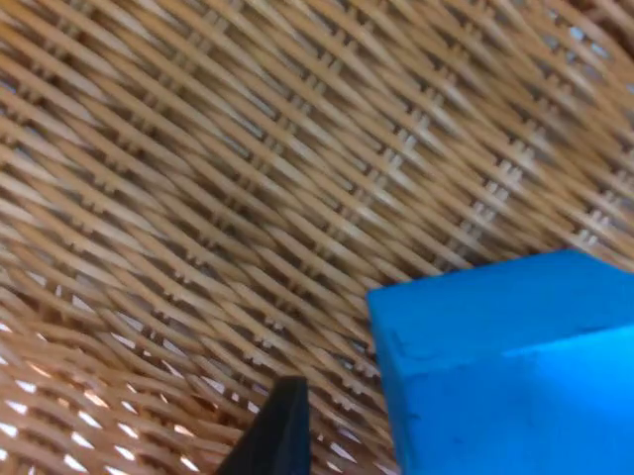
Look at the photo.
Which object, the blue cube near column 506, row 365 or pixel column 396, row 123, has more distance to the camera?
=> Pixel column 396, row 123
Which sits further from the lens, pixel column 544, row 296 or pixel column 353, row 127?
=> Pixel column 353, row 127
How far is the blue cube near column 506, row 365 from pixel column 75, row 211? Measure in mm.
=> 99 mm
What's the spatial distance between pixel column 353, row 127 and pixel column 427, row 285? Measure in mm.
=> 39 mm
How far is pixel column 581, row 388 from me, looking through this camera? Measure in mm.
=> 96 mm
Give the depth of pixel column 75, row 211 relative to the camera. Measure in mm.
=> 140 mm
